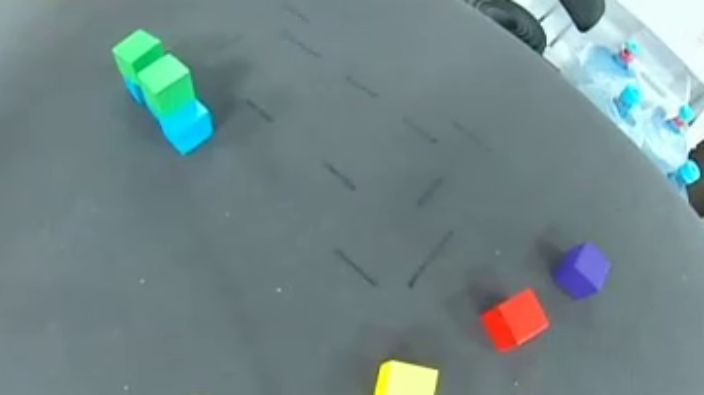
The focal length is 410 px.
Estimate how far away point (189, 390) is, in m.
0.23
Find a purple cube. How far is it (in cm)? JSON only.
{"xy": [578, 267], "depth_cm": 28.3}
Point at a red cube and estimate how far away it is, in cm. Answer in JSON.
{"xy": [514, 322], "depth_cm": 25.8}
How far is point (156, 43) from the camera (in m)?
0.25
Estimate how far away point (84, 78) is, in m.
0.29
